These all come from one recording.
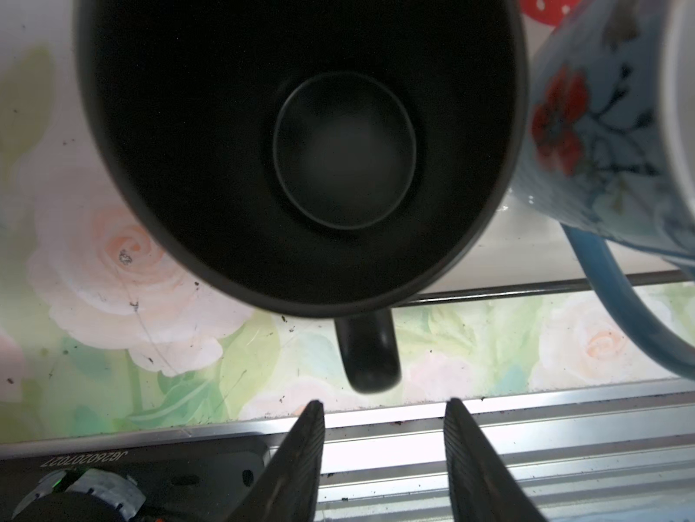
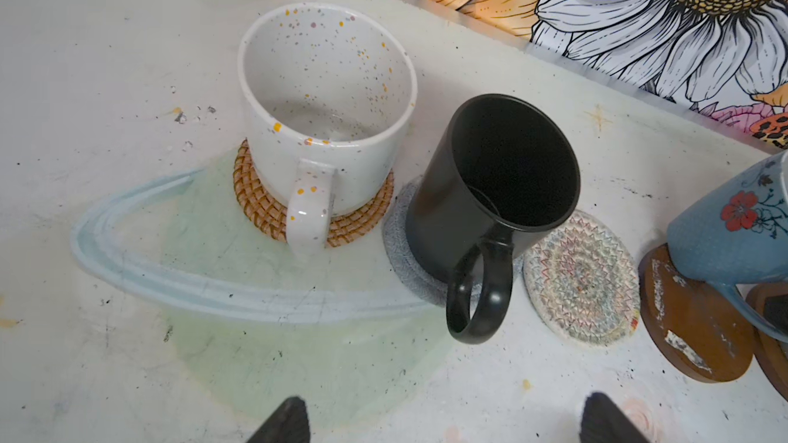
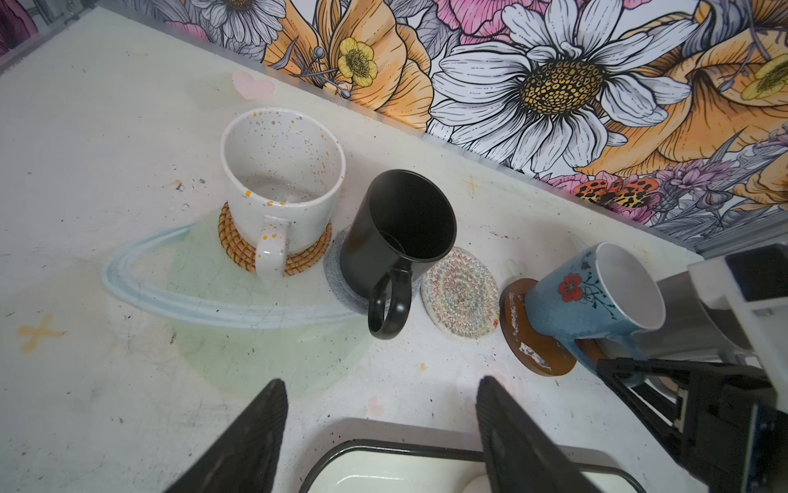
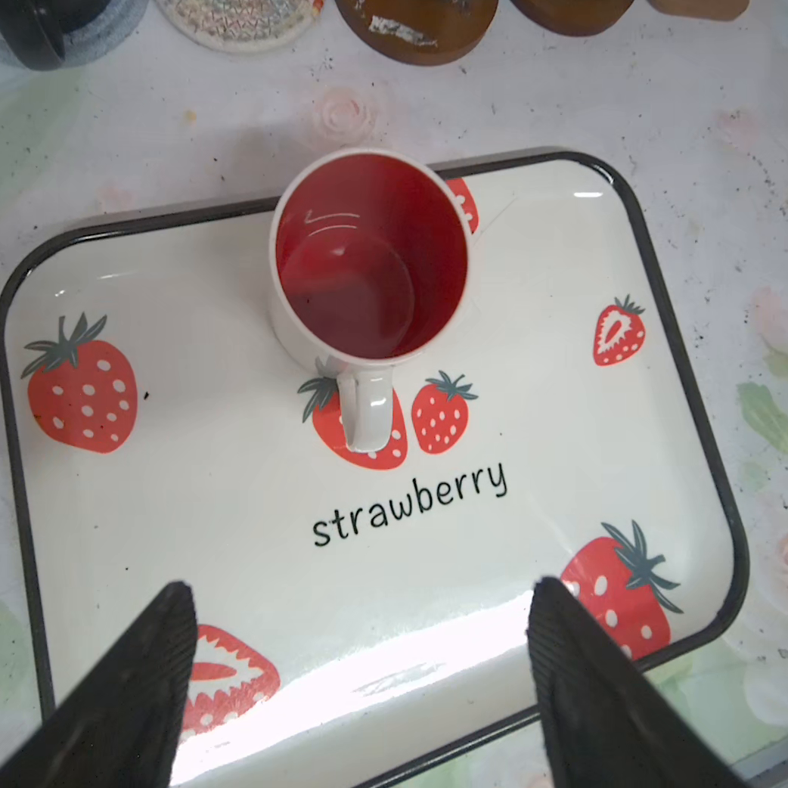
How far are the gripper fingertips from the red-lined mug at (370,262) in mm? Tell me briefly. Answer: Approximately 201 millimeters.
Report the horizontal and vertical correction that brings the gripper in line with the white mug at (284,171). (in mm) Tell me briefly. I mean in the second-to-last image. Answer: Approximately 97 millimeters to the left and 19 millimeters up.
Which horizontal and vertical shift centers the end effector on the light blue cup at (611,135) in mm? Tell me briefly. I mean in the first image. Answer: Roughly 48 millimeters to the right and 81 millimeters up.
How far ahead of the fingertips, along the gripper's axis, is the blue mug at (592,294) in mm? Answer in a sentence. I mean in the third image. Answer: It's 140 millimeters.
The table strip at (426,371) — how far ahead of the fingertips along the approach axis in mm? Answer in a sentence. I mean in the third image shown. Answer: The table strip at (426,371) is 127 millimeters ahead.
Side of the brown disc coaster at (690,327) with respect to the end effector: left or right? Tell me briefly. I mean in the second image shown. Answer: Right for the brown disc coaster at (690,327).
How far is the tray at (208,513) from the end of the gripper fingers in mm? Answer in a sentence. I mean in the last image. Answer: It measures 175 millimeters.
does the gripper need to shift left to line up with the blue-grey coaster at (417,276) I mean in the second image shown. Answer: yes
